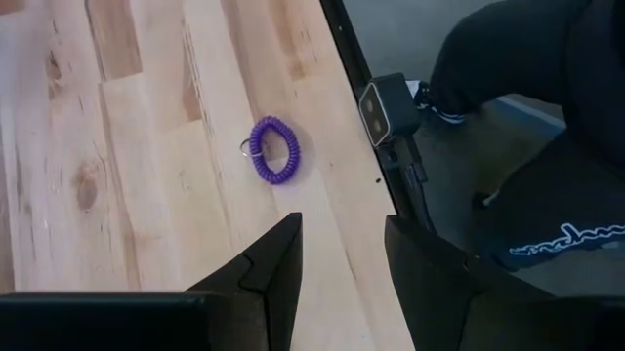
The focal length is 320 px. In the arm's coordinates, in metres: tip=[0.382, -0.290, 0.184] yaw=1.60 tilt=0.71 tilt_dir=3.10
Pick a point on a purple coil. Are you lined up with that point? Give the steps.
Purple coil: pixel (272, 150)
Spot straight below the gripper: (316, 269)
Error right in the image ≈ -0.040 m
Error up in the image ≈ 0.101 m
Image right, in the arm's axes = (cos(yaw), sin(yaw)) = (cos(1.60), sin(1.60)) = (-0.029, 1.000)
Image up, in the arm's axes = (-sin(yaw), cos(yaw)) = (-1.000, -0.029)
Move = error right × image right + error up × image up = -0.040 × (-0.029, 1.000) + 0.101 × (-1.000, -0.029) = (-0.100, -0.043) m
Goal = tip + move = (0.382, -0.290) + (-0.100, -0.043) = (0.282, -0.333) m
Length of the move = √((-0.100)² + (-0.043)²) = 0.109 m
Lined up (within 0.02 m)? 0.109 ≥ 0.02, so no
